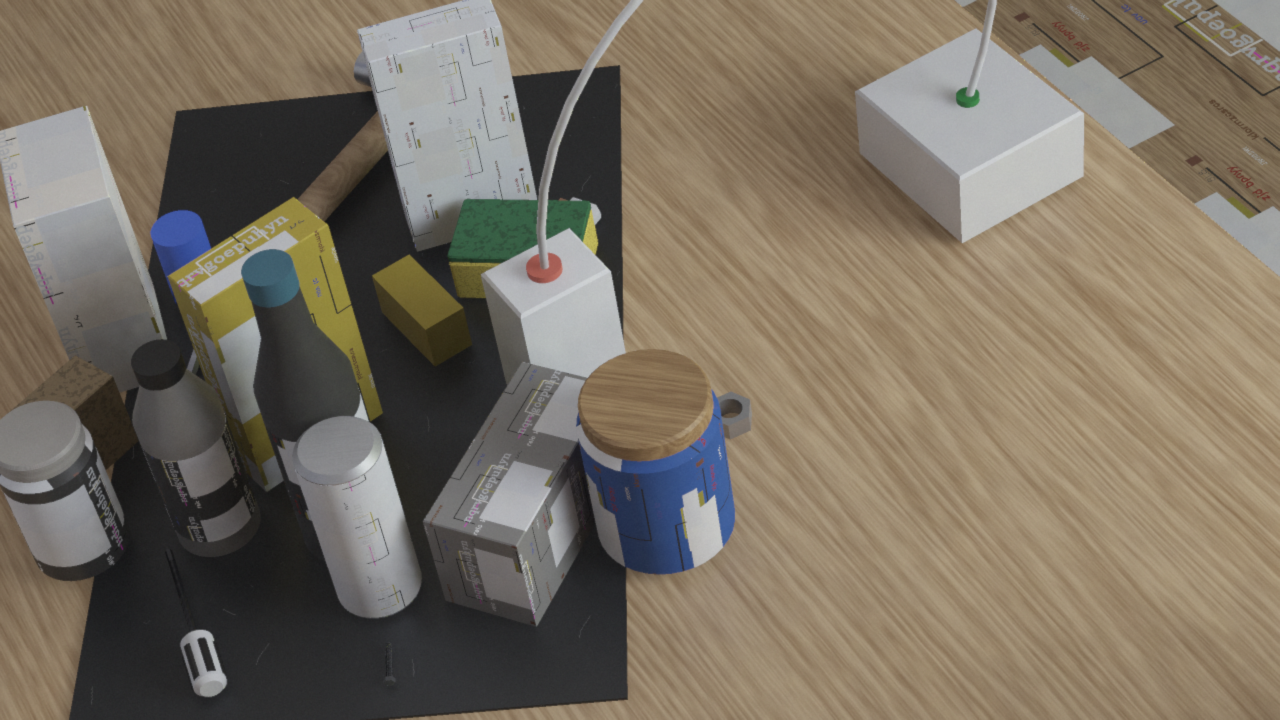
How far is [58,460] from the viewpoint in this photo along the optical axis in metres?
1.503

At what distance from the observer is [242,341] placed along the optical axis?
5.008 feet

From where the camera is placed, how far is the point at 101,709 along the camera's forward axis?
4.944ft

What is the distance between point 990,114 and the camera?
1.686 meters

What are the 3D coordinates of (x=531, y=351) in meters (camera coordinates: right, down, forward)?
(-0.068, -0.005, 1.568)

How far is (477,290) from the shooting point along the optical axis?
1704mm

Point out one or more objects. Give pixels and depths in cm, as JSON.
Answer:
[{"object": "box", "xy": [447, 113], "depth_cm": 167.4}, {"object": "jar", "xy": [60, 492], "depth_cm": 151.5}]

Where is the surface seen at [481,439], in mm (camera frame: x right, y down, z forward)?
(-96, 48, 1515)

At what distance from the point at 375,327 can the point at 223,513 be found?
0.674 feet

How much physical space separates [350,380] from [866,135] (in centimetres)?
45.3

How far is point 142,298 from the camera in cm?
164.0

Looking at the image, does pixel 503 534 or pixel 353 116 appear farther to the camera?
pixel 353 116

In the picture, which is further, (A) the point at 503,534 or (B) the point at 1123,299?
(B) the point at 1123,299

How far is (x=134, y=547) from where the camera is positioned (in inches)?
62.73

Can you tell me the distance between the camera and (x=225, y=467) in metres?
1.537

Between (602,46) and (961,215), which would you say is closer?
(602,46)

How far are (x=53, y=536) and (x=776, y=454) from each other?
17.82 inches

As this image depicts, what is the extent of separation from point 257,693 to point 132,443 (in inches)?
9.25
